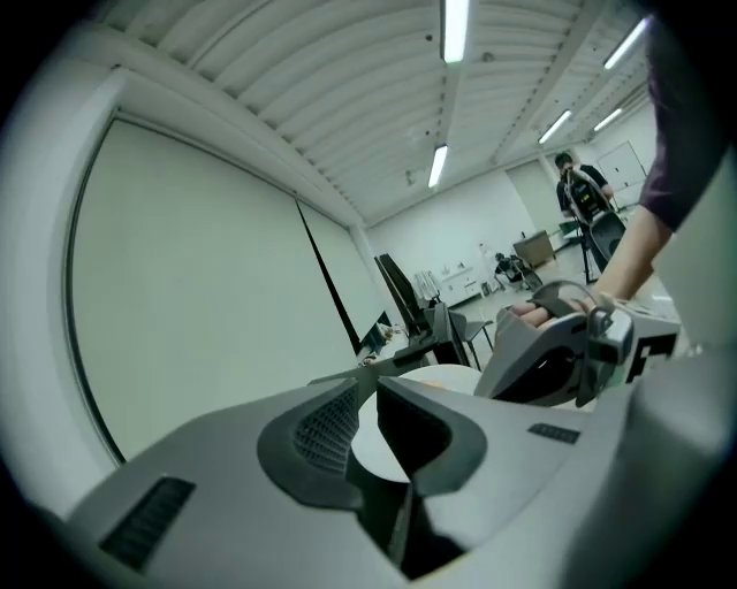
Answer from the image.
Any idea how far pixel (427, 267) is from pixel (233, 326)? Give it in cm. Leave out the unit. 407
Camera-to-pixel (331, 135) range? Give it in cm. Leave out the unit. 152
What depth does the camera see pixel (233, 326) at? Give it in cm. Leave out the unit. 67
Distance of pixel (355, 197) from the lens? Give it in cm. Leave out the unit. 308
What depth would a depth sensor at the camera report for pixel (275, 346)? Give it in cm. Leave out the unit. 87
how far apart pixel (275, 346) and pixel (355, 197)
Give it in cm. Leave out the unit. 309
